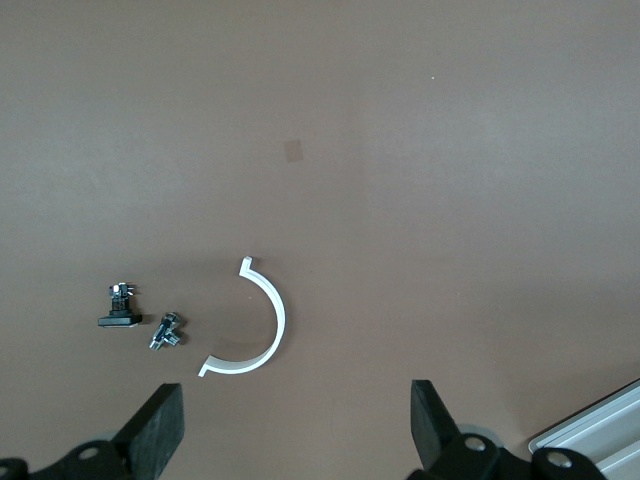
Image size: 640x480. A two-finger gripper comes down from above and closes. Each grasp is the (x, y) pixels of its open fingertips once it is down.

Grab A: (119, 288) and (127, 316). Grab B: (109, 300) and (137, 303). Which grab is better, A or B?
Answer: B

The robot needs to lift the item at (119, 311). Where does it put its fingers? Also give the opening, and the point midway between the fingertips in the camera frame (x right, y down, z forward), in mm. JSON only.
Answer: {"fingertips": [[119, 274], [124, 330]], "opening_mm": 88, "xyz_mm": [-306, 89, 586]}

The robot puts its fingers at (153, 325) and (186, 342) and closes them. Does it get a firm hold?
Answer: Yes

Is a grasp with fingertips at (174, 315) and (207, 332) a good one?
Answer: No

